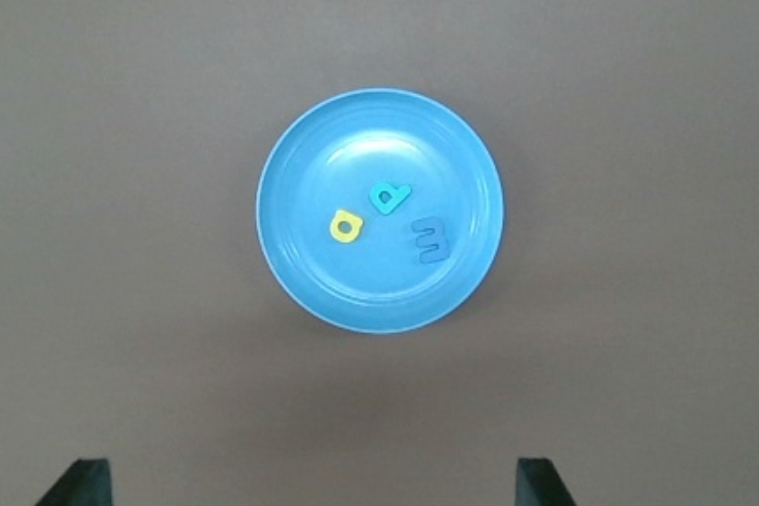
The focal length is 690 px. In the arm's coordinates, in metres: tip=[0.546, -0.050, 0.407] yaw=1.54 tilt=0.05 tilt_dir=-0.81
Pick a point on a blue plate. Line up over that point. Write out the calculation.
Blue plate: at (386, 158)
Spot straight below the gripper: (366, 227)
Error right in the image ~ 0.018 m
Error up in the image ~ 0.058 m
Image right, in the arm's axes = (cos(yaw), sin(yaw)) = (cos(1.54), sin(1.54)) = (0.031, 1.000)
Image up, in the arm's axes = (-sin(yaw), cos(yaw)) = (-1.000, 0.031)
Move = error right * image right + error up * image up = 0.018 * (0.031, 1.000) + 0.058 * (-1.000, 0.031) = (-0.057, 0.020) m
Target = tip + move = (0.546, -0.050) + (-0.057, 0.020) = (0.489, -0.030) m
Length of the move = sqrt((-0.057)**2 + 0.020**2) = 0.060 m
Lined up before moving (within 0.02 m)? 0.060 >= 0.02, so no
